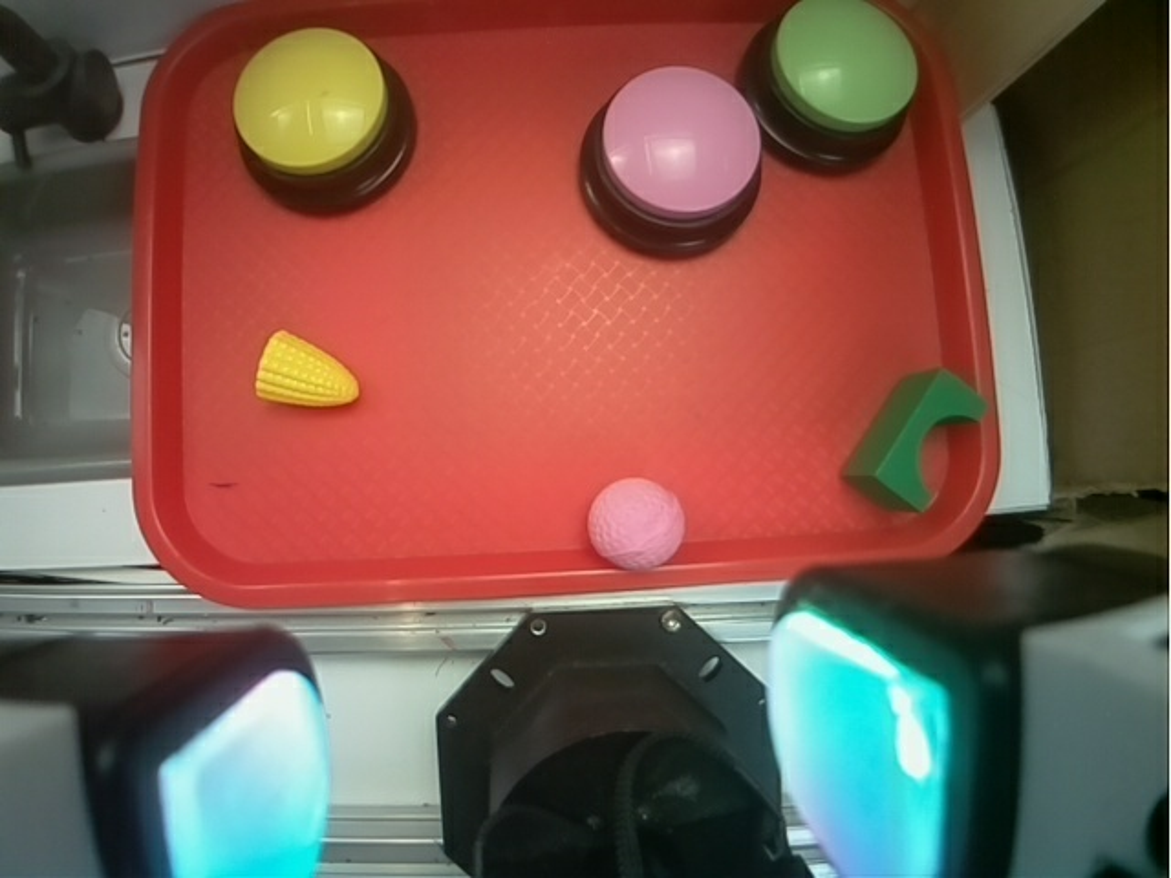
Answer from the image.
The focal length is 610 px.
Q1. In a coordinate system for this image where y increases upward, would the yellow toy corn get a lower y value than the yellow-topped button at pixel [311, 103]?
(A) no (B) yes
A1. (B) yes

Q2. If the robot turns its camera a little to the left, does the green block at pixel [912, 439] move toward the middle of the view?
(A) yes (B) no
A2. (B) no

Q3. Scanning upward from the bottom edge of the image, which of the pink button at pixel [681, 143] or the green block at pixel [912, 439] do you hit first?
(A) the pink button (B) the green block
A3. (B) the green block

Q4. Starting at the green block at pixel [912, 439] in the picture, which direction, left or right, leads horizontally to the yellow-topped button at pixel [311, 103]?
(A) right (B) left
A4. (B) left

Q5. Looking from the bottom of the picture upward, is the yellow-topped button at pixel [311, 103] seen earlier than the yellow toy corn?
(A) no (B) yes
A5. (A) no

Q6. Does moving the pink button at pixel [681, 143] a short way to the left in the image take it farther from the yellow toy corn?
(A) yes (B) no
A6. (B) no

